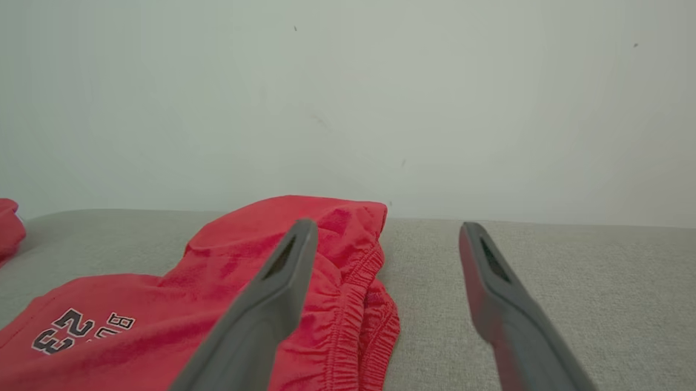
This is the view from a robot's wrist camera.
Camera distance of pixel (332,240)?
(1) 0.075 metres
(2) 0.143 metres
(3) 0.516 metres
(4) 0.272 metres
(4) 0.272 metres
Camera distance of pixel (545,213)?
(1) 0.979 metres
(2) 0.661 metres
(2) 0.661 metres
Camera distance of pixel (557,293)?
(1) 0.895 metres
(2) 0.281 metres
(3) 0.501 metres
(2) 0.281 metres
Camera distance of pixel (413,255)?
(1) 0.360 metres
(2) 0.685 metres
(1) 0.360 metres
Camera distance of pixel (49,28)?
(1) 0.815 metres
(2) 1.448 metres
(1) 0.815 metres
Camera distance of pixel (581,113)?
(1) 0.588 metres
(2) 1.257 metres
(1) 0.588 metres
